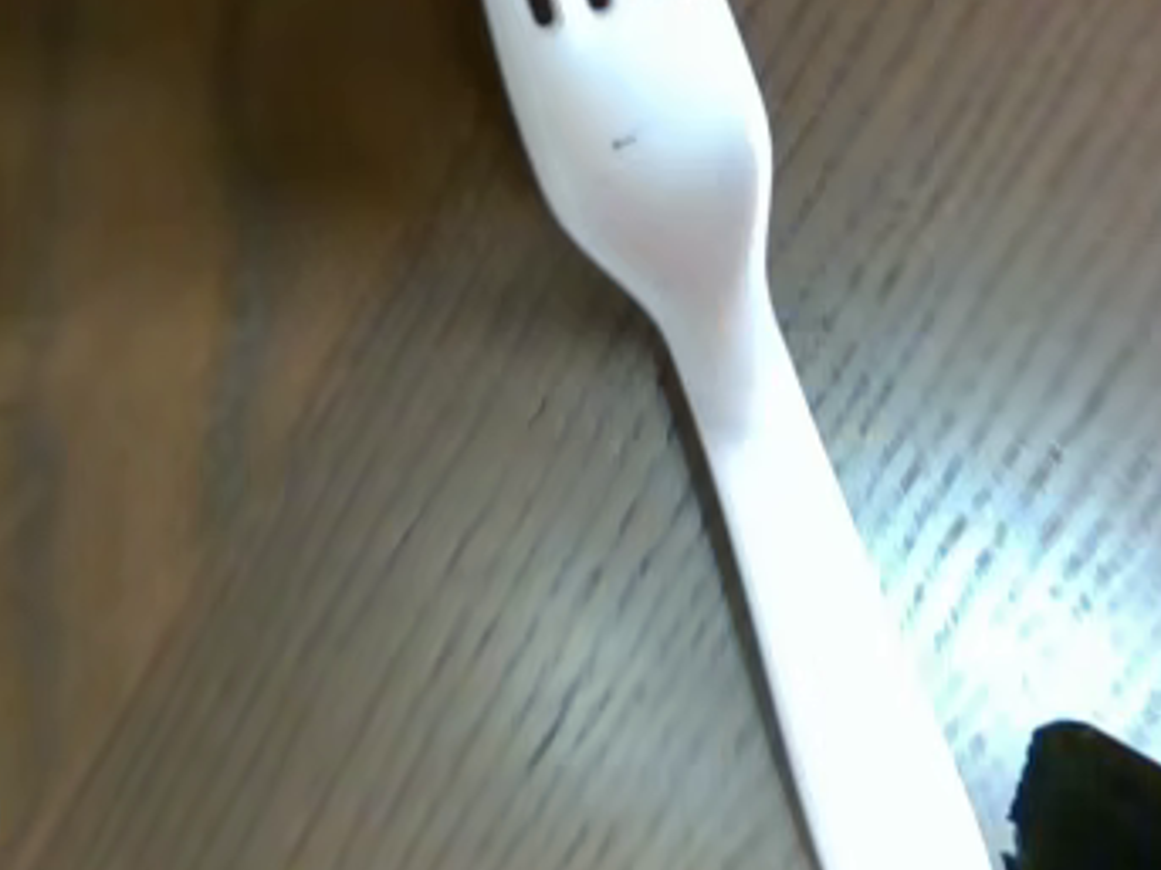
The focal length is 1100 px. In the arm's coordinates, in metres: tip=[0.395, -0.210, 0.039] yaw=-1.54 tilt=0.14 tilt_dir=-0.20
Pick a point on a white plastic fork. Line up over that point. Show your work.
White plastic fork: at (624, 76)
Where the gripper would land: (479, 557)
Gap right in the image ≈ 0.016 m
Gap up in the image ≈ 0.060 m
Image right, in the arm's axes = (cos(yaw), sin(yaw)) = (cos(-1.54), sin(-1.54)) = (0.031, -1.000)
Image up, in the arm's axes = (-sin(yaw), cos(yaw)) = (1.000, 0.031)
Move = gap right × image right + gap up × image up = 0.016 × (0.031, -1.000) + 0.060 × (1.000, 0.031) = (0.060, -0.014) m
Target = tip + move = (0.395, -0.210) + (0.060, -0.014) = (0.455, -0.224) m
Distance to move = √(0.060² + (-0.014)²) = 0.062 m
Lined up before moving (within 0.02 m)? 0.062 ≥ 0.02, so no
